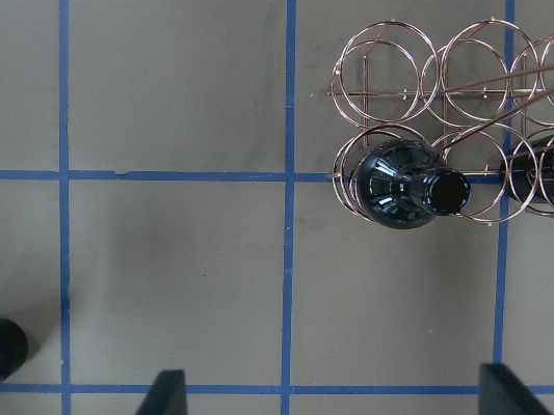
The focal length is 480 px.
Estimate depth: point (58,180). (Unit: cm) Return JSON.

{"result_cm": 53.2}

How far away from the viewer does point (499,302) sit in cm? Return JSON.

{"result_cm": 53.3}

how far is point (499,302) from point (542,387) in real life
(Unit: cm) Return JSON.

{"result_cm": 11.3}

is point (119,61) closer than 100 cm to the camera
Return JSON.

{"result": true}

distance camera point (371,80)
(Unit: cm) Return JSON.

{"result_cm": 51.7}

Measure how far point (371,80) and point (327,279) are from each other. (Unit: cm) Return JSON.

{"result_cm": 22.5}

